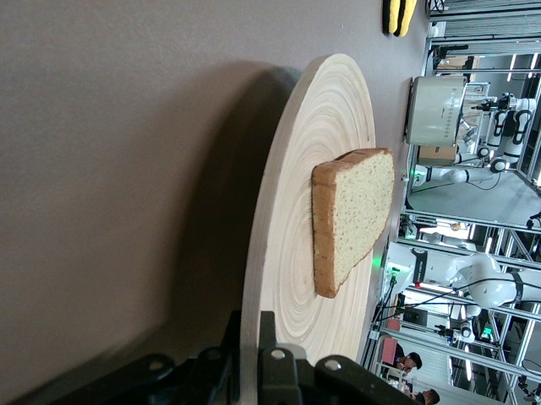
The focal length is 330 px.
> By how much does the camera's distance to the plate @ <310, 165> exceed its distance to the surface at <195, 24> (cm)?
9.7
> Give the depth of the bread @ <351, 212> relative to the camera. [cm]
26.9
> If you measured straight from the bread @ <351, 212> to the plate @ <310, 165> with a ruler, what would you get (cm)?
6.5
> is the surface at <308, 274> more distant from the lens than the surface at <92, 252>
Yes
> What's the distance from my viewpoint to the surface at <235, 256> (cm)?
19.2
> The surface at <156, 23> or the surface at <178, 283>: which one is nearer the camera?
surface at <156, 23>
